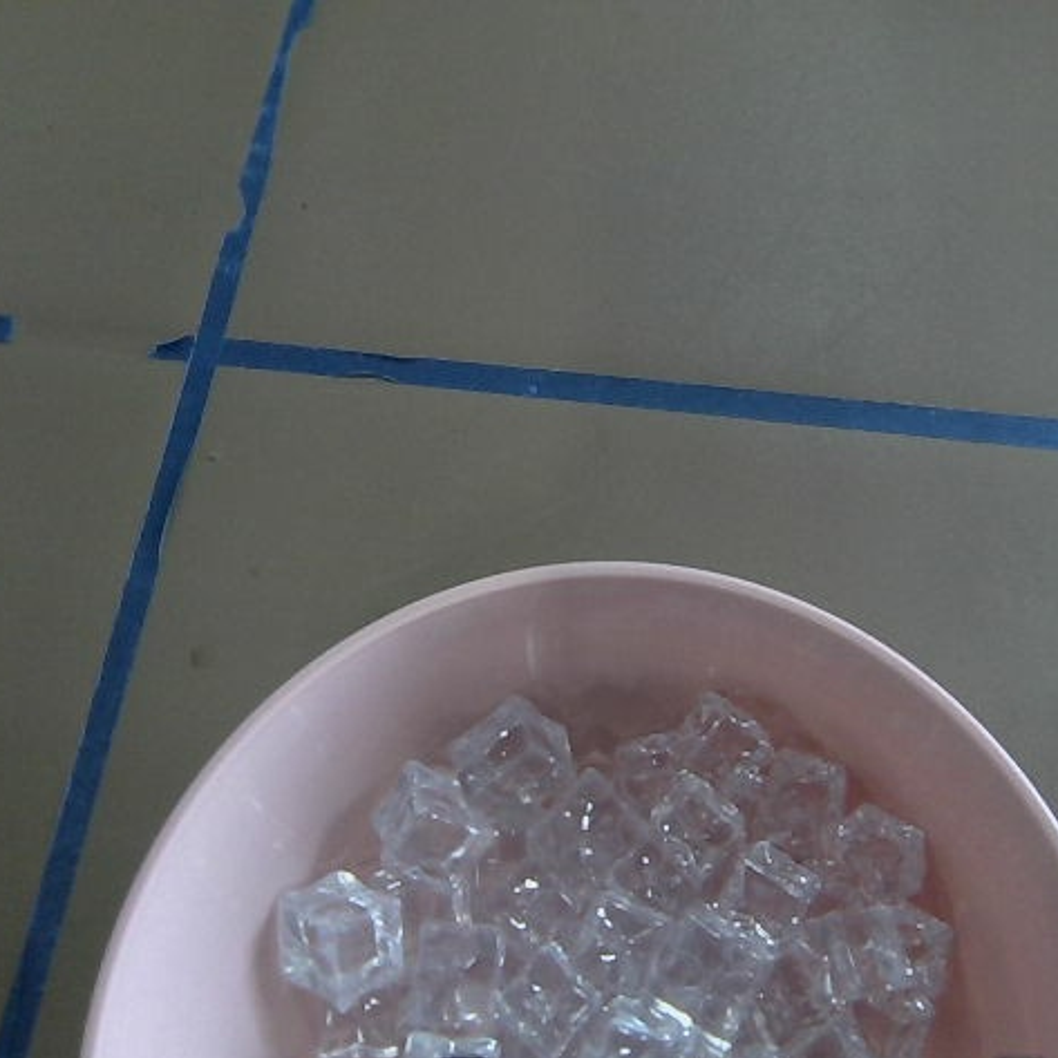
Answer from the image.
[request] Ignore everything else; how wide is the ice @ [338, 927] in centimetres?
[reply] Approximately 3 cm.
